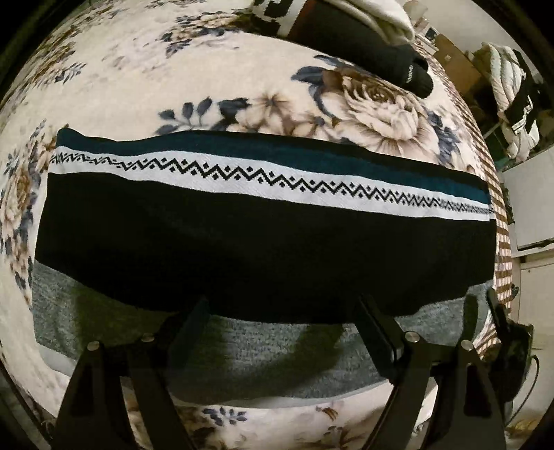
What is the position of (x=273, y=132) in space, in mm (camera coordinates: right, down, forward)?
(-6, -96, 182)

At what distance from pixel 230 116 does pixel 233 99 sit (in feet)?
0.079

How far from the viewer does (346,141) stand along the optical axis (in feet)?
0.643

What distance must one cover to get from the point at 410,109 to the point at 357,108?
11.4cm

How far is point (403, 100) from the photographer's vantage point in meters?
0.235

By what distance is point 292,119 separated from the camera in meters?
0.189

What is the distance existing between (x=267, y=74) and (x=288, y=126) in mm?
88

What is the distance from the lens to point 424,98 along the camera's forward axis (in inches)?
10.22

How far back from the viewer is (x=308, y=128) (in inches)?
7.48

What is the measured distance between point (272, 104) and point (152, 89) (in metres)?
0.145

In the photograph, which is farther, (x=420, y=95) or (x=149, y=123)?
(x=420, y=95)

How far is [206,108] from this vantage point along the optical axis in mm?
175

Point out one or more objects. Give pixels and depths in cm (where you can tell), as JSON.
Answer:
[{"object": "black sock", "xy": [398, 65]}, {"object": "long sock", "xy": [242, 238]}, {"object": "floral blanket", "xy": [138, 93], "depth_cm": 16.4}]

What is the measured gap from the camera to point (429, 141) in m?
0.231

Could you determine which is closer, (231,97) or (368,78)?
(231,97)

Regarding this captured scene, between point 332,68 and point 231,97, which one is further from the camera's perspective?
point 332,68

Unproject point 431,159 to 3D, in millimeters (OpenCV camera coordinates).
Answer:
(213, -105, 224)

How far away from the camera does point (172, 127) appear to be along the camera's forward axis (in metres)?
0.165
